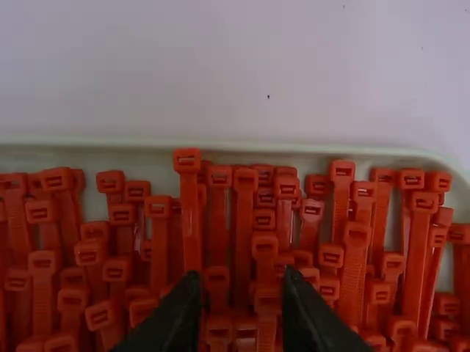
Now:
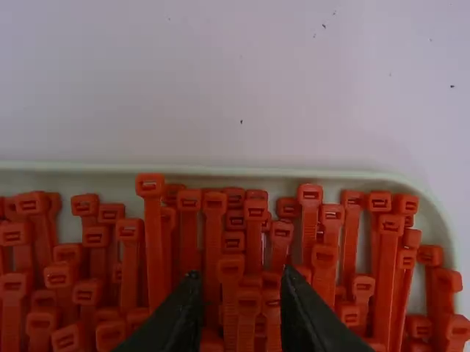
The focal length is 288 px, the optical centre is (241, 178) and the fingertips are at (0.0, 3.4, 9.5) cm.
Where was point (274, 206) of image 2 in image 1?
[303, 183]
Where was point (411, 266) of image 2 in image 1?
[442, 244]
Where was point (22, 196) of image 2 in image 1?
[47, 172]
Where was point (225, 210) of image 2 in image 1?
[257, 187]
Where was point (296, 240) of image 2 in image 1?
[326, 217]
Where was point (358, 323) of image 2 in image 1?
[388, 300]
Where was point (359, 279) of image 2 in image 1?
[389, 256]
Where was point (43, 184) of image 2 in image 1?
[67, 160]
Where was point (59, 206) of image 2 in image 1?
[84, 183]
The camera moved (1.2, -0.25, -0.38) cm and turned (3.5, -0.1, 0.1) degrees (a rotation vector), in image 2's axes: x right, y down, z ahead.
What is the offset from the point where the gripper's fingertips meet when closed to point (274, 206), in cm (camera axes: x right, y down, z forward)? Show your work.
In image 1: (303, 183)
Lens distortion: small
With the camera's turn undone = (303, 183) rotated by (-3.5, 0.1, -0.1) degrees = (304, 201)
Shift in x = 304 - 274 = 30 px
Pixels from centre = 304 - 241 = 63 px
Depth = (focal length * move right - pixels from centre * move ahead) / shift = (288 * 1.2 - 63 * (-0.38)) / 30 = (345.6 - (-23.94)) / 30 = 369.54 / 30 = 12.3 cm
Right of the camera = (x - centre x) * depth / focal length = (274 - 241) * 12.3 / 288 = 1.4 cm
Down from the camera = (y - centre y) * depth / focal length = (206 - 178) * 12.3 / 288 = 1.2 cm
Offset = (right, down, depth) - fingertips = (1.4, 1.2, 12.3) - (0.0, 3.4, 9.5) = (1.4, -2.2, 2.8) cm
Is that point where the fingertips would close? no
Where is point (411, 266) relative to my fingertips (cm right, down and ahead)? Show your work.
In image 1: (442, 244)
Lens distortion: small
With the camera's turn undone = (442, 244) rotated by (-3.5, 0.1, -0.1) degrees = (446, 263)
Shift in x = 446 - 411 = 35 px
Pixels from centre = 446 - 241 = 205 px
Depth = (focal length * move right - pixels from centre * move ahead) / shift = (288 * 1.2 - 205 * (-0.38)) / 35 = (345.6 - (-77.9)) / 35 = 423.5 / 35 = 12.1 cm
Right of the camera = (x - centre x) * depth / focal length = (411 - 241) * 12.1 / 288 = 7.1 cm
Down from the camera = (y - centre y) * depth / focal length = (266 - 178) * 12.1 / 288 = 3.7 cm
Offset = (right, down, depth) - fingertips = (7.1, 3.7, 12.1) - (0.0, 3.4, 9.5) = (7.1, 0.3, 2.6) cm
Is that point where the fingertips would close? no
